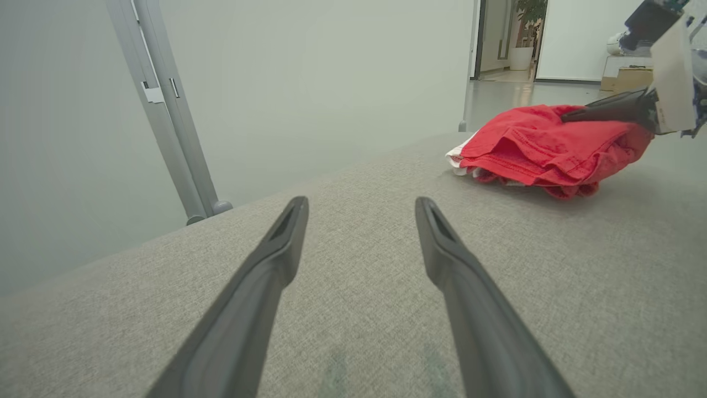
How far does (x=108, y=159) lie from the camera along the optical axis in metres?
0.45

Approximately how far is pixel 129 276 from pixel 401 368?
0.717ft

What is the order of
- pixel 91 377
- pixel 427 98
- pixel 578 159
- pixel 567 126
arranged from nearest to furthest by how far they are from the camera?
pixel 91 377 → pixel 578 159 → pixel 567 126 → pixel 427 98

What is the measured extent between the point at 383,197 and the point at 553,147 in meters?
0.17

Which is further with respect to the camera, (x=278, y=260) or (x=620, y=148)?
(x=620, y=148)

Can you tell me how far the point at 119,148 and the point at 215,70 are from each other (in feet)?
0.73

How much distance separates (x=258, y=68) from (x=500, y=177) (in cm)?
51.7

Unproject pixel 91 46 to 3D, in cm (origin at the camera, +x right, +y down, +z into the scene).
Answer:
(-40.2, -22.2, 39.2)

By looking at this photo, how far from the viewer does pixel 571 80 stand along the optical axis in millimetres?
3156

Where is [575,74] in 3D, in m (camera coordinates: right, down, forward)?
(2.648, -1.381, 3.106)

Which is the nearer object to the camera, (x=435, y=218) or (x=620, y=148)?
(x=435, y=218)

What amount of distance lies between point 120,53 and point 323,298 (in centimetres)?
52.2

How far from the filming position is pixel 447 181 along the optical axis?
1.025 feet

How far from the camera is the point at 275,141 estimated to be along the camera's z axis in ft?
2.11

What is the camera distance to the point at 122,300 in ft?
0.60

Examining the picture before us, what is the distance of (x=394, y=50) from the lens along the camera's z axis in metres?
0.78

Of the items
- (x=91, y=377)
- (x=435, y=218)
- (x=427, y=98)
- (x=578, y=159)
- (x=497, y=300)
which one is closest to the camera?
(x=497, y=300)

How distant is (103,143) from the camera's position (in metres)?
0.44

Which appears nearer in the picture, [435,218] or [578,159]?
[435,218]

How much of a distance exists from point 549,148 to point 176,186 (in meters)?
0.61

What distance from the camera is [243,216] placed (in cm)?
28.8

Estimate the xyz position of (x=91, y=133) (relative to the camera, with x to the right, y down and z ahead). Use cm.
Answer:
(-42.7, -9.3, 42.3)

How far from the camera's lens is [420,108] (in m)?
0.93
